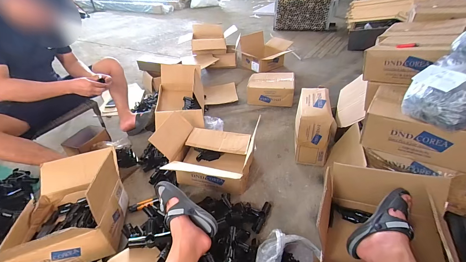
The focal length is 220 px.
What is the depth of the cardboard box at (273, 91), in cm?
170.9
